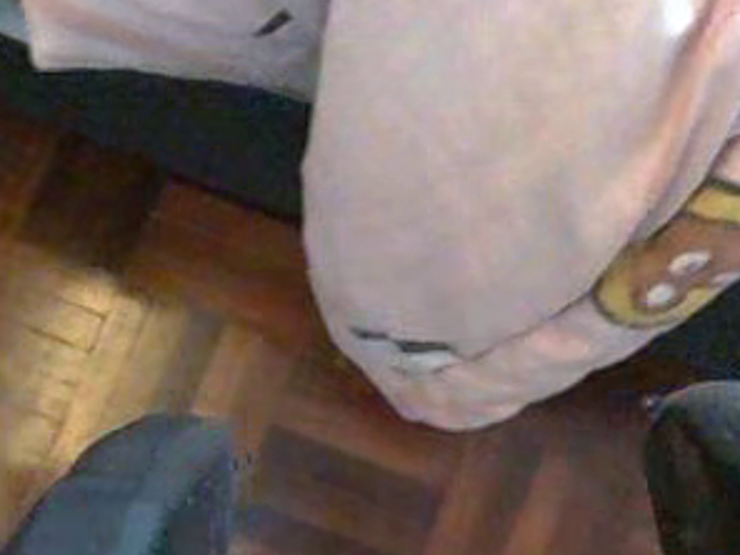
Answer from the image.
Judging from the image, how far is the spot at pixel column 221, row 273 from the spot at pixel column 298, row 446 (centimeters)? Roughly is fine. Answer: approx 13cm
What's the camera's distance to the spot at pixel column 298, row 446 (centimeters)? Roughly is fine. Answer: Roughly 67cm.
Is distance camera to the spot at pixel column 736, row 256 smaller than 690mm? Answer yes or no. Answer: yes
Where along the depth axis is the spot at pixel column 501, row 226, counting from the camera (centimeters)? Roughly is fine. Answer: Roughly 33cm.
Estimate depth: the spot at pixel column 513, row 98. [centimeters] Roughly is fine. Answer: About 31cm.
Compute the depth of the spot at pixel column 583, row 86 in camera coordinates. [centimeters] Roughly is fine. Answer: Maybe 30cm.
